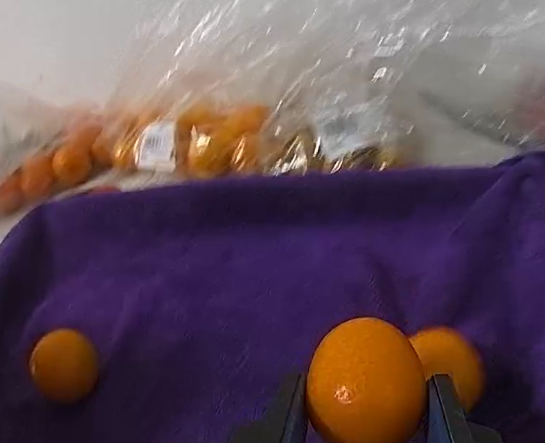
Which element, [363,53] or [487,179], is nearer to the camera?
[487,179]

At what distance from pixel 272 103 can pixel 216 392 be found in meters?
0.24

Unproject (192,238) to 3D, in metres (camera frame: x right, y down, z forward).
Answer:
(-0.049, 0.009, 0.281)

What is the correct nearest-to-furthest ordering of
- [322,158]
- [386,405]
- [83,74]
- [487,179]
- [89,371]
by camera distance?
[386,405]
[89,371]
[487,179]
[322,158]
[83,74]

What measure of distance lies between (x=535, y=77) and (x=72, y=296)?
0.30 metres

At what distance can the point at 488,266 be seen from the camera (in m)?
0.19

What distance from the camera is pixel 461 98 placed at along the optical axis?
25.1 cm

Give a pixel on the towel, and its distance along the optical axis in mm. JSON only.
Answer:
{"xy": [283, 270], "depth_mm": 241}

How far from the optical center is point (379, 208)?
24.1 centimetres

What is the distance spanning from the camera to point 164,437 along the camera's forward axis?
17.1 cm

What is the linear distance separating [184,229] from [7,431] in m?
0.16

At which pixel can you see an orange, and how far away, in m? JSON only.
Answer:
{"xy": [365, 398], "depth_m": 0.098}

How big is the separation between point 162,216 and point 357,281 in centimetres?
13.3

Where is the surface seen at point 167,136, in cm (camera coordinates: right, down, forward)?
(-8.8, -7.0, 37.0)

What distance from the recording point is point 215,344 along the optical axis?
20.8 centimetres

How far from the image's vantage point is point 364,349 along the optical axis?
0.11 metres

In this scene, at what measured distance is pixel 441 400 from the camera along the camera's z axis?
0.305ft

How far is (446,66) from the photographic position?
0.793 ft

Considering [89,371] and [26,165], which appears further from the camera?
[26,165]
